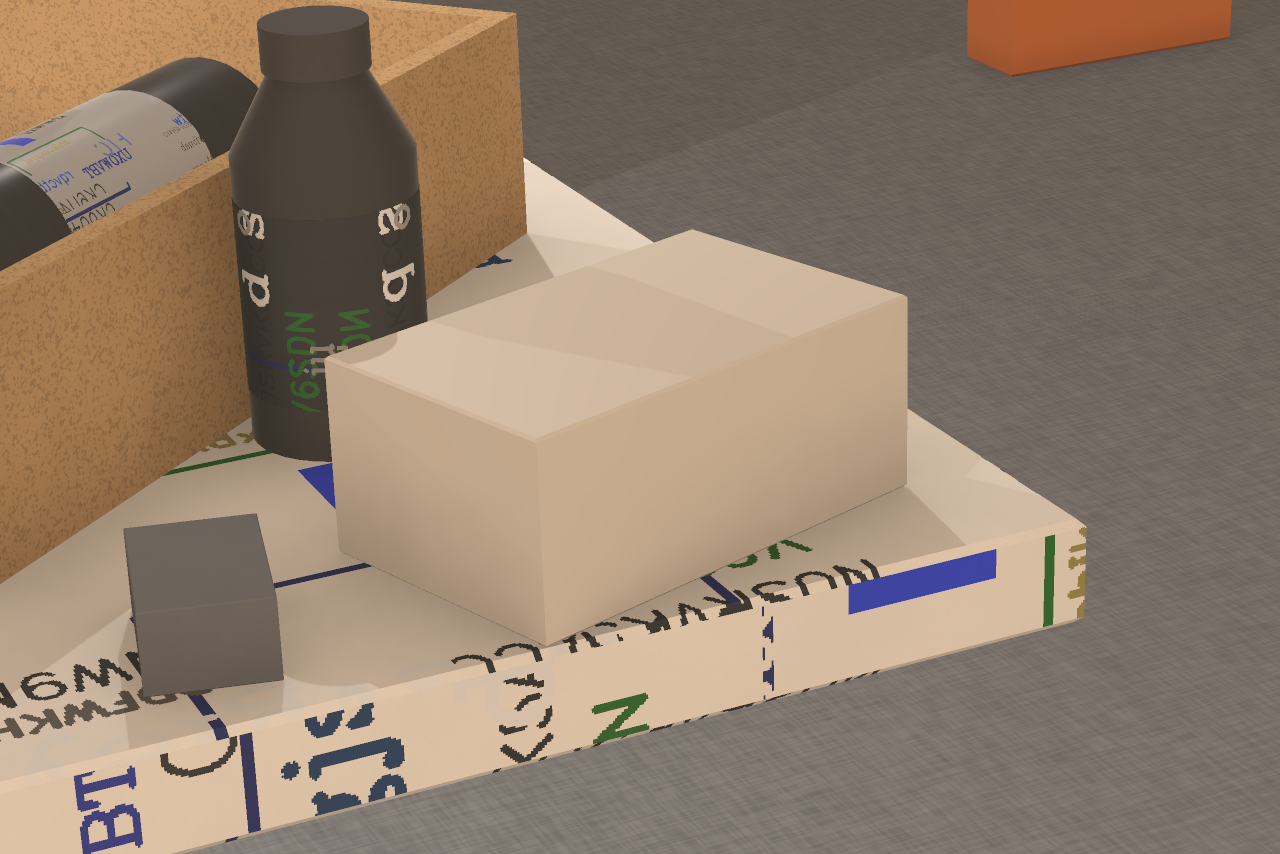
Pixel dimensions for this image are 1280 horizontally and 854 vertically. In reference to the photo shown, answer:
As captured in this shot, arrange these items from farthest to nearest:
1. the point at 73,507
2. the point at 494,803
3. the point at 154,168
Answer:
the point at 494,803
the point at 154,168
the point at 73,507

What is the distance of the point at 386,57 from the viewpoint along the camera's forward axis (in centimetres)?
100.1

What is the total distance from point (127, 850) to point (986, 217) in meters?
2.364

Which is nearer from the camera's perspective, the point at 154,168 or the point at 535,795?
the point at 154,168

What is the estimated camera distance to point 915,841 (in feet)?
6.252

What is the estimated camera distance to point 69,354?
30.99 inches

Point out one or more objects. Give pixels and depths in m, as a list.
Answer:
- block [203,605]: 0.709 m

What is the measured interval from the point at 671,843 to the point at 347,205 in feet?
3.773

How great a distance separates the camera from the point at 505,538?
2.396 ft

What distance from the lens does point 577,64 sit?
3.541 metres

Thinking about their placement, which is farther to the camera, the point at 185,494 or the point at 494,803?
the point at 494,803

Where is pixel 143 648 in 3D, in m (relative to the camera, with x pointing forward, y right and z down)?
(0.709, -0.116, 0.052)

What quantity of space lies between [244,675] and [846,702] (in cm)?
138.6

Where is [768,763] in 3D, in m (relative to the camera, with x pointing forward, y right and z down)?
(2.003, 0.084, 0.221)

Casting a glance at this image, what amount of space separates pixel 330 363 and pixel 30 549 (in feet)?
0.311

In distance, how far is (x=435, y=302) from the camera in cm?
95.4

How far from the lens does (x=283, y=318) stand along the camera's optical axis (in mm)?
826

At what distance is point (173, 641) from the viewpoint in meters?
0.710
